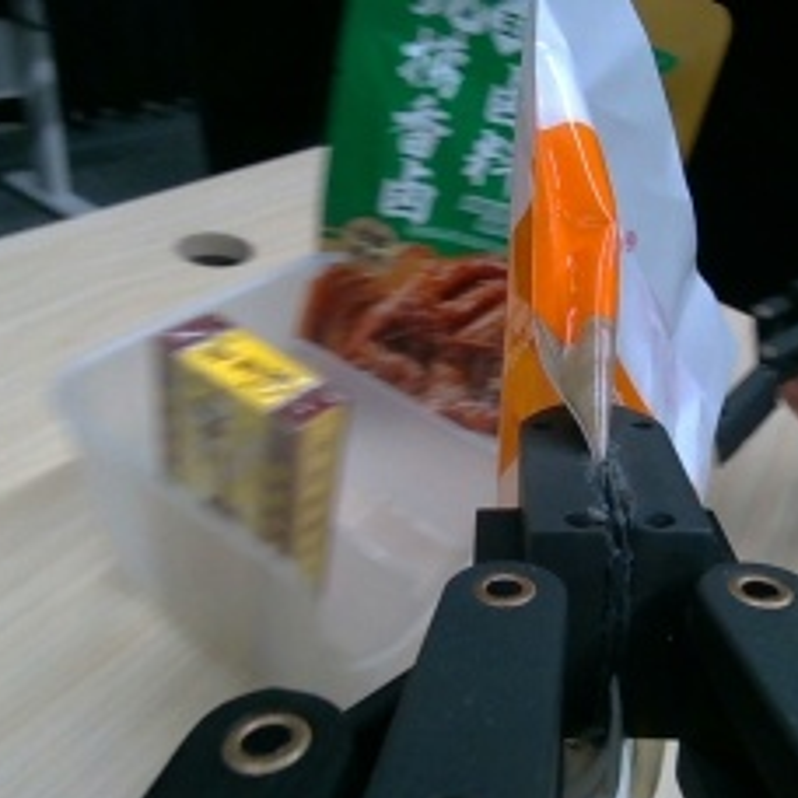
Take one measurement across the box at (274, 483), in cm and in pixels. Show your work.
Real size ≈ 12.5 cm
Opposite edges: (152, 594), (383, 385)
Size in pixels = sqrt((383 - 152)^2 + (594 - 385)^2) = 312 px
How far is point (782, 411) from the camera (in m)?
0.515
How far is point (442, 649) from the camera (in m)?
0.063
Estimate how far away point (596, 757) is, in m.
0.084
